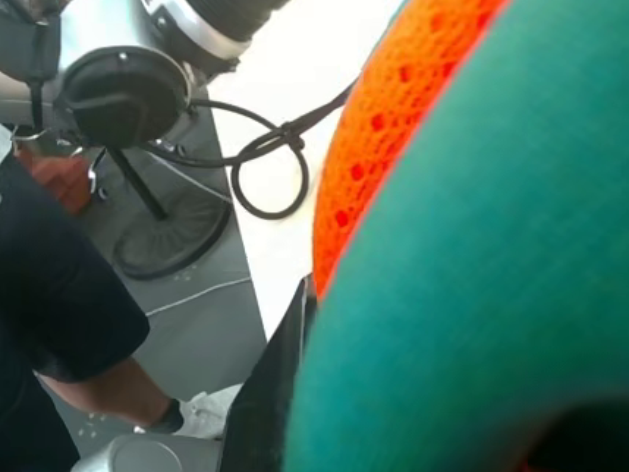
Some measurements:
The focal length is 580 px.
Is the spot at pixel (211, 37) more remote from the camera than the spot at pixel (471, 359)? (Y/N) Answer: Y.
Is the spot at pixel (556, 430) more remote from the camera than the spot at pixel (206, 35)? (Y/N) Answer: N.
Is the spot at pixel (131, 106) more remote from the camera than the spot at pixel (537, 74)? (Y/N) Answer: Y.
